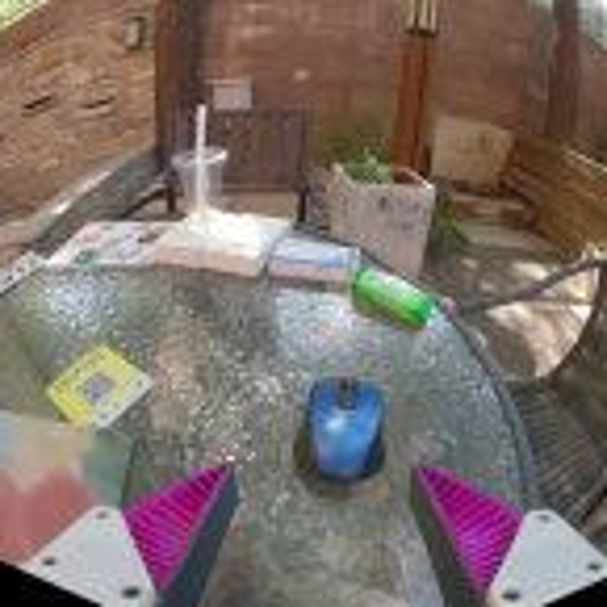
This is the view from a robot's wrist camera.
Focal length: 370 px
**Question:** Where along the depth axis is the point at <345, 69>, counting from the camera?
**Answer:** About 2752 millimeters

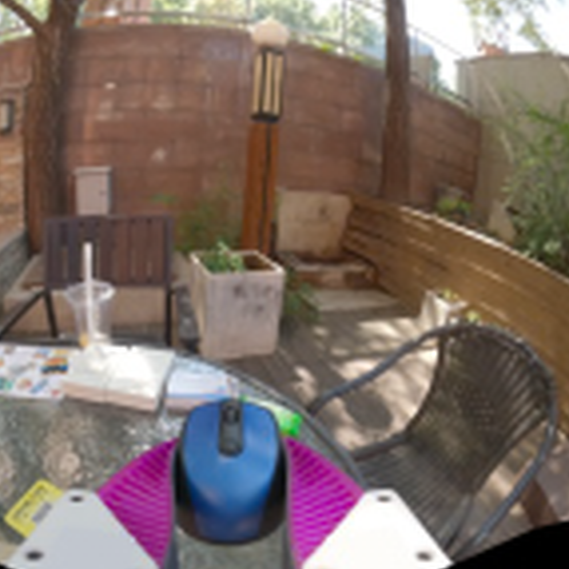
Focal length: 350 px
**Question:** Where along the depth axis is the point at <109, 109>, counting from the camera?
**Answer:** About 2632 millimeters

